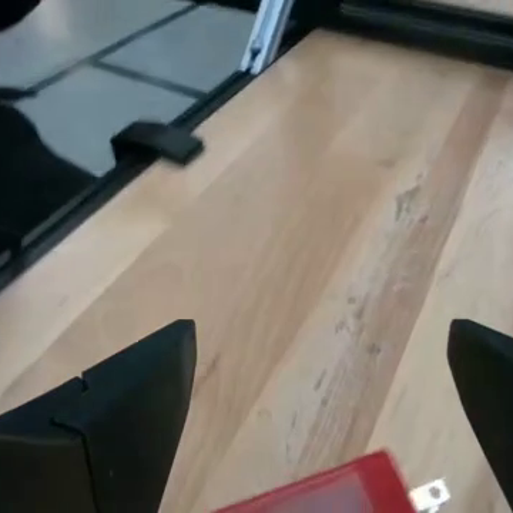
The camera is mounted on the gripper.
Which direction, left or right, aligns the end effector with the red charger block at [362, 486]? Right, as far as I can tell.
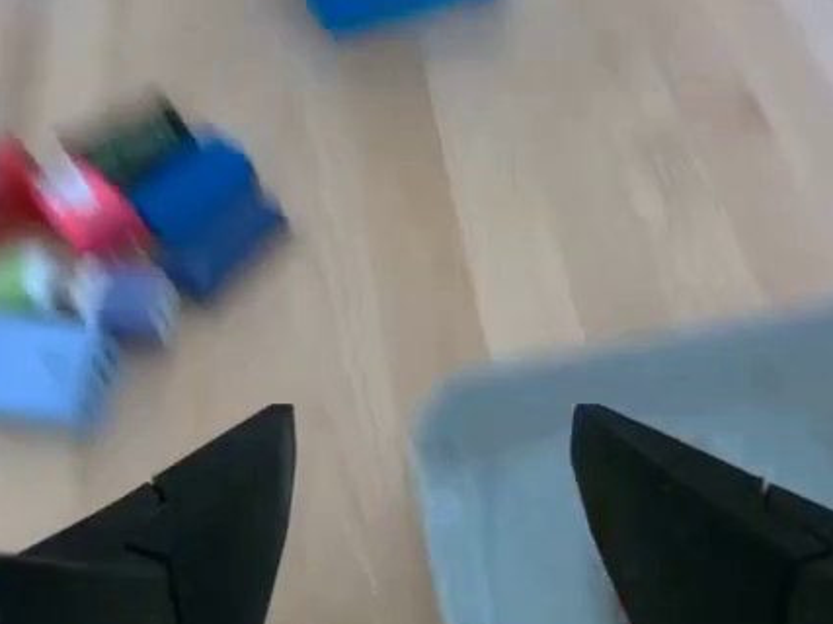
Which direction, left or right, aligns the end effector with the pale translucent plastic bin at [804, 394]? Right, as far as I can tell.
